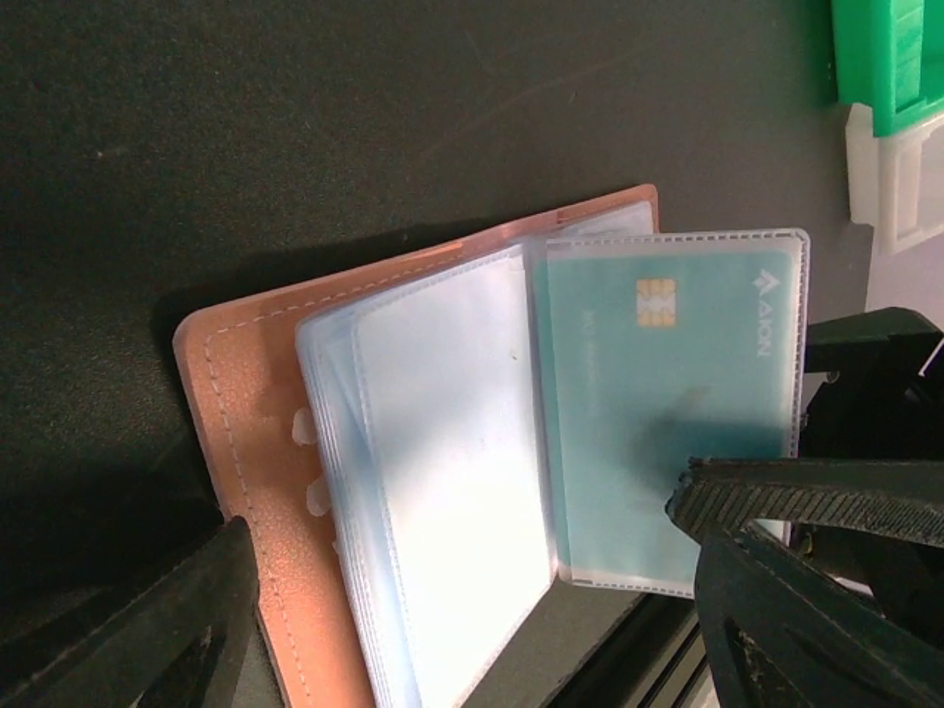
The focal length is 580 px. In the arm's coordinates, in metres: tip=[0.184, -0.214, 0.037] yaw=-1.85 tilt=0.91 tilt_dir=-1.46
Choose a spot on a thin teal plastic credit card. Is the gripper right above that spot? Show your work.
Thin teal plastic credit card: at (670, 357)
Spot straight below the gripper: (393, 523)
Error right in the picture ~ 0.057 m
Error up in the picture ~ 0.028 m
Picture right, in the arm's axes = (cos(yaw), sin(yaw)) = (cos(-1.85), sin(-1.85)) = (-0.276, -0.961)
Picture up, in the arm's axes = (-sin(yaw), cos(yaw)) = (0.961, -0.276)
Move = error right * picture right + error up * picture up = 0.057 * (-0.276, -0.961) + 0.028 * (0.961, -0.276) = (0.011, -0.063) m
Goal = tip + move = (0.184, -0.214) + (0.011, -0.063) = (0.195, -0.277) m
Length of the move = sqrt(0.011**2 + (-0.063)**2) = 0.064 m
Lined up (within 0.02 m)? 0.064 >= 0.02, so no
